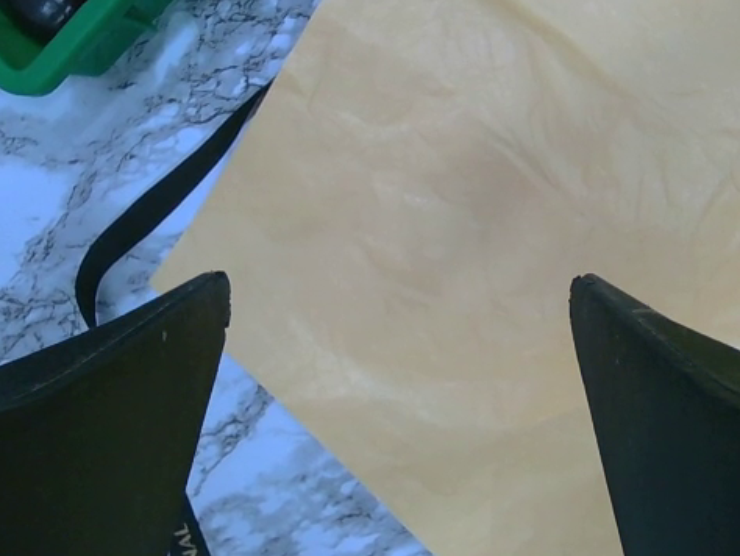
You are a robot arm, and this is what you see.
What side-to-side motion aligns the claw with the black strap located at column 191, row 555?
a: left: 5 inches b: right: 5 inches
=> a
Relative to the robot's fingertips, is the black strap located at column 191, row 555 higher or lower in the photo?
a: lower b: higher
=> a
